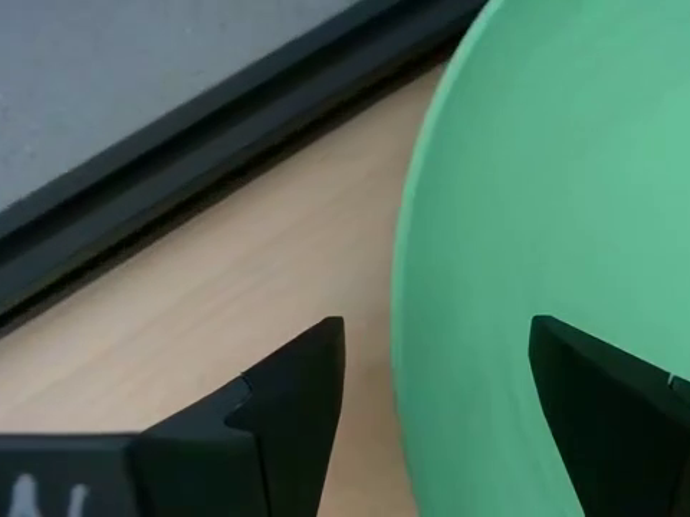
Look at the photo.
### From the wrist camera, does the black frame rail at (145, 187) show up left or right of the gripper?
left

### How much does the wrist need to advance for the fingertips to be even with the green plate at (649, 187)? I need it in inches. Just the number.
2

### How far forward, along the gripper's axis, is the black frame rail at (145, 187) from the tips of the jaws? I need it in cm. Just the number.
2

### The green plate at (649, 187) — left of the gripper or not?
nope

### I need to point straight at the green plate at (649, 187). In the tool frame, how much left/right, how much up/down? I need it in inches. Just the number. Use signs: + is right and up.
(3, 1)

